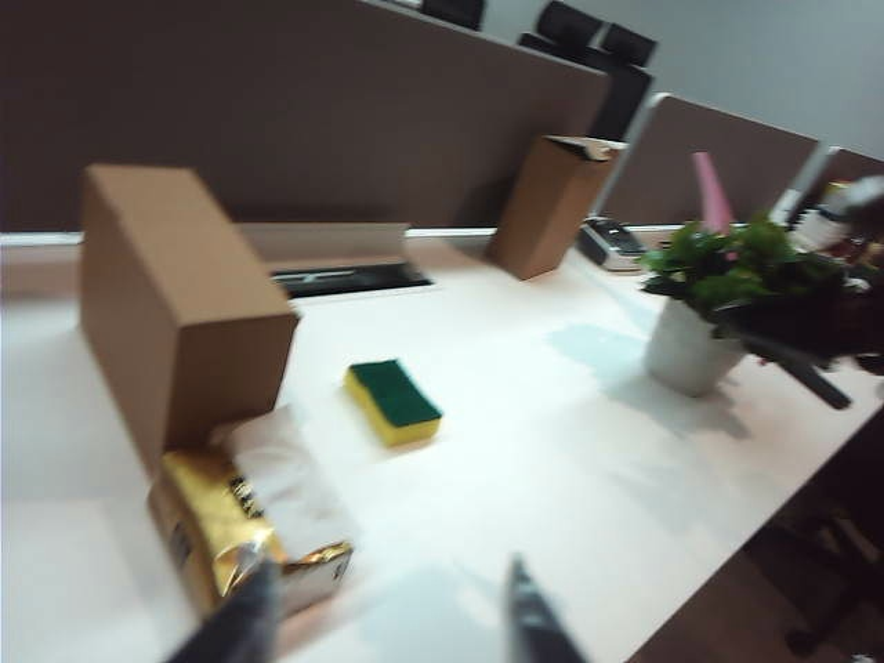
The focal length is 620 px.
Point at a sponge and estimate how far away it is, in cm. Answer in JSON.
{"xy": [404, 417], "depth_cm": 66.3}
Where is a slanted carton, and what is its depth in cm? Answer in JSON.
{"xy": [188, 323], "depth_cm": 42.8}
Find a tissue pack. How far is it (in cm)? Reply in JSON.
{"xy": [218, 532], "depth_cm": 44.1}
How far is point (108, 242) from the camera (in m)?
0.523
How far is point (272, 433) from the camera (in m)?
0.524
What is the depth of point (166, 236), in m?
0.503
